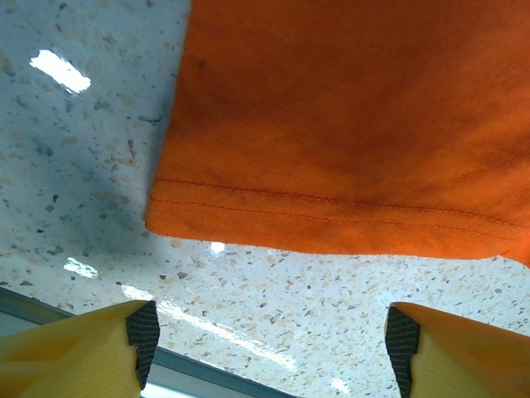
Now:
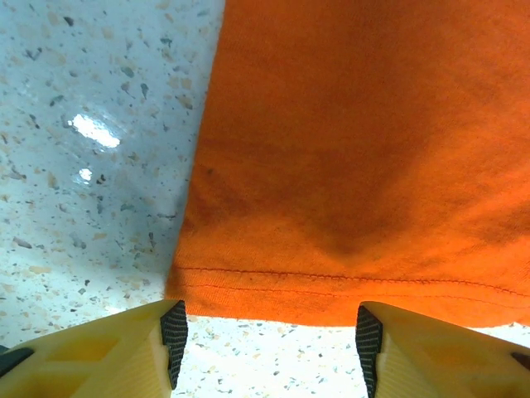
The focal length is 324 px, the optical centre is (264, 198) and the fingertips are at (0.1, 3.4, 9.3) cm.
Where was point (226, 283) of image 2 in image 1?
[216, 202]
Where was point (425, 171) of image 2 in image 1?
[437, 82]
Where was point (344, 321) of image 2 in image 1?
[338, 248]
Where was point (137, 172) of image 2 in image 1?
[114, 59]
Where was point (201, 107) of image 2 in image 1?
out of view
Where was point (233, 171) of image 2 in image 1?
[229, 65]
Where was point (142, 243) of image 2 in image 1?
[119, 152]
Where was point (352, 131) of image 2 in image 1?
[366, 25]
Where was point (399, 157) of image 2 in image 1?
[413, 62]
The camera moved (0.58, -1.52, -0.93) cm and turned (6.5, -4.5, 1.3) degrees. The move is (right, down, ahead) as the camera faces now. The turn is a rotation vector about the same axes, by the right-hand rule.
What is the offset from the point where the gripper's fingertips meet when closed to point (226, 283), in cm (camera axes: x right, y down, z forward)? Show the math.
Match in image 1: (216, 202)
Lens distortion: small
Without the rotation = (216, 202) rotated by (-6.5, 4.5, -1.3) degrees = (242, 240)
Shift in y = 240 − 283 = -43 px
Pixels from centre = 240 − 198 = 42 px
Depth = (focal length × move down − pixels from centre × move ahead) / shift = (324 × (-1.52) − 42 × (-0.93)) / (-43) = (-492.48 − (-39.06)) / (-43) = -453.42 / (-43) = 10.5 cm
Right of the camera = (x − centre x) × depth / focal length = (226 − 264) × 10.5 / 324 = -1.2 cm
Down from the camera = (y − centre y) × depth / focal length = (283 − 198) × 10.5 / 324 = 2.8 cm
From the fingertips = (right, down, depth) − fingertips = (-1.2, 2.8, 10.5) − (0.1, 3.4, 9.3) = (-1.3, -0.6, 1.2) cm
Would the fingertips close on that exact spot? maybe
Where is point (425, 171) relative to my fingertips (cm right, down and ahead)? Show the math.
Match in image 1: (437, 82)
Lens distortion: small
Without the rotation = (437, 82) rotated by (-6.5, 4.5, -1.3) degrees = (462, 114)
Shift in y = 114 − 171 = -57 px
Pixels from centre = 114 − 198 = -84 px
Depth = (focal length × move down − pixels from centre × move ahead) / shift = (324 × (-1.52) − (-84) × (-0.93)) / (-57) = (-492.48 − 78.12) / (-57) = -570.6 / (-57) = 10.0 cm
Right of the camera = (x − centre x) × depth / focal length = (425 − 264) × 10.0 / 324 = 5.0 cm
Down from the camera = (y − centre y) × depth / focal length = (171 − 198) × 10.0 / 324 = -0.8 cm
From the fingertips = (right, down, depth) − fingertips = (5.0, -0.8, 10.0) − (0.1, 3.4, 9.3) = (4.9, -4.2, 0.7) cm
Would the fingertips close on that exact spot? no
